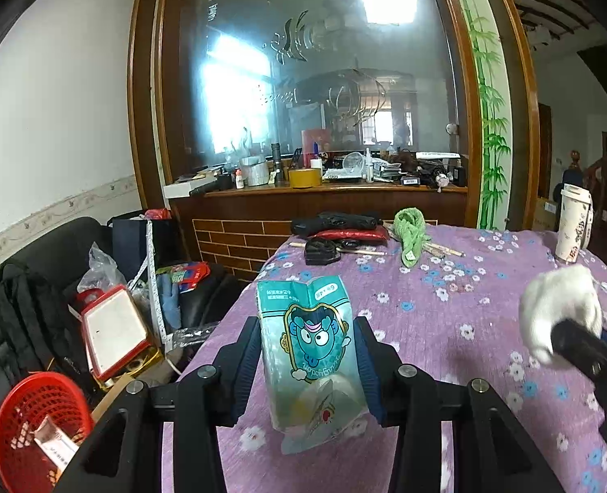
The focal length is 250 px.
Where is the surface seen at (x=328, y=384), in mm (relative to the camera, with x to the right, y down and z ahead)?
(11, 63, 102)

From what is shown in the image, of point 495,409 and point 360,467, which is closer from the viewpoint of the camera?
point 495,409

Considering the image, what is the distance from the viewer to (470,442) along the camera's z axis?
41 millimetres

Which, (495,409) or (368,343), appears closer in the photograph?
(495,409)

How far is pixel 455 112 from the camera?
695 millimetres

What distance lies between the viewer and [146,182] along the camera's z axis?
1127 mm

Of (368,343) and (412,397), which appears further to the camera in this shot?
(368,343)

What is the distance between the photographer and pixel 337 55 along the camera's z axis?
2.424 ft

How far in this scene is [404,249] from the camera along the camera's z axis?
0.456 meters

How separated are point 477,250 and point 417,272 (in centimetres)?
19.7

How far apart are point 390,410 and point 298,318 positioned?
0.212 ft

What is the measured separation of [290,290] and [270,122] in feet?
3.212

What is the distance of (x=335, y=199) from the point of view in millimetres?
765

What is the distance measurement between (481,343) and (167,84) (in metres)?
1.398

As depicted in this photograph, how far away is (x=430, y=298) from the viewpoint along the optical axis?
33.3 centimetres

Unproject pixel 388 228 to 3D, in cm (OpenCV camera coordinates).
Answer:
(20.5, -4.5, 57.8)

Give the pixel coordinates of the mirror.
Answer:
[309, 81]

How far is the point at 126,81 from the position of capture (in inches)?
39.61
